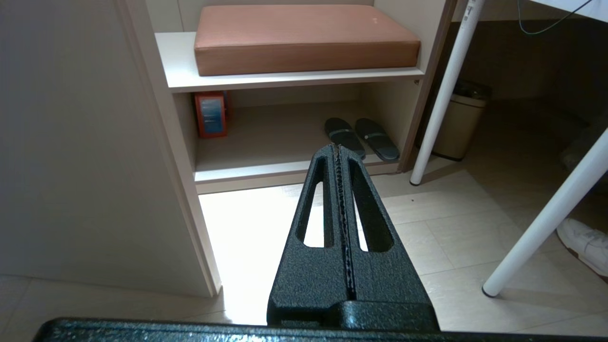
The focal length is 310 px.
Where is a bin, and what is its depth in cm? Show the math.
Position in the image: (471, 94)
Edges: (448, 158), (475, 83)
Span in pixels = sqrt((475 - 448)**2 + (158 - 83)**2) = 80 px
Actual span ~ 32.5 cm
Depth = focal length * actual span / span in pixels = 310 * 32.5 / 80 = 125.9 cm
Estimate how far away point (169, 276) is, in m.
0.771
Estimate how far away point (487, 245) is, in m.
1.015
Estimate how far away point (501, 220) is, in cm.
109.8
